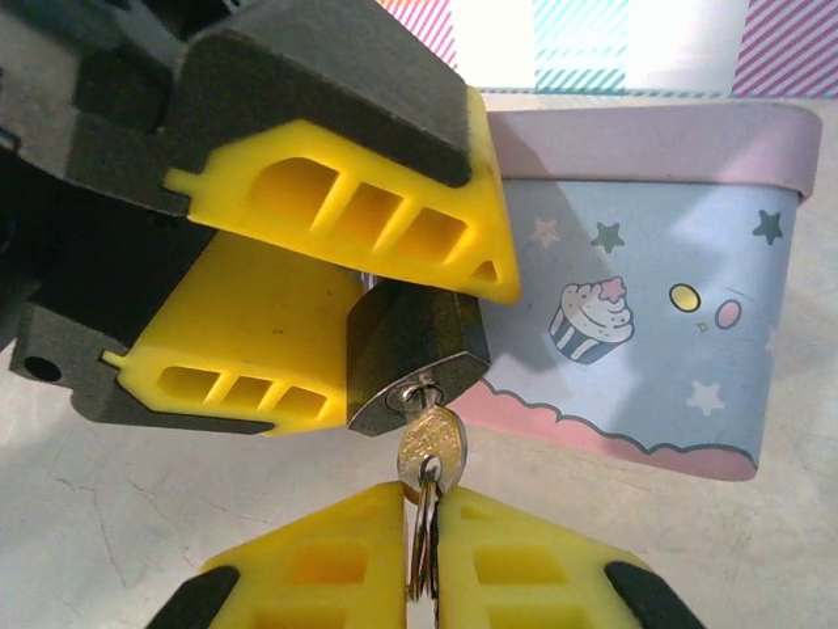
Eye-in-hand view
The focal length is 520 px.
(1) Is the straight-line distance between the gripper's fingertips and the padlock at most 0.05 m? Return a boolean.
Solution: True
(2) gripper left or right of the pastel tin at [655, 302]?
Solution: Left.
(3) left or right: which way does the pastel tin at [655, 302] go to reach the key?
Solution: Left.
